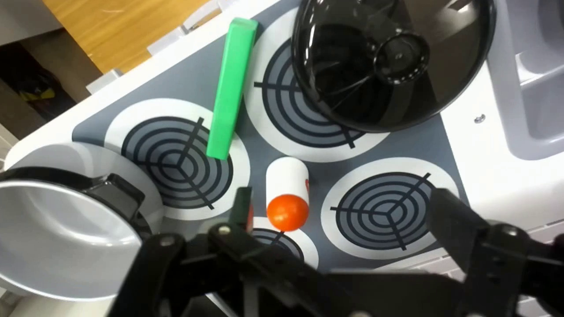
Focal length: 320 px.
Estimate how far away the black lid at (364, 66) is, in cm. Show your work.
True size ≈ 12.3 cm
Endpoints: (291, 66), (481, 66)
Size in pixels = 481 − 291 = 190 px
Distance = focal length × true size / size in pixels = 320 × 12.3 / 190 = 20.7 cm
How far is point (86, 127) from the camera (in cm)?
24.5
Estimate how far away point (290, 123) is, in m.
0.24
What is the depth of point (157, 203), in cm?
26.6
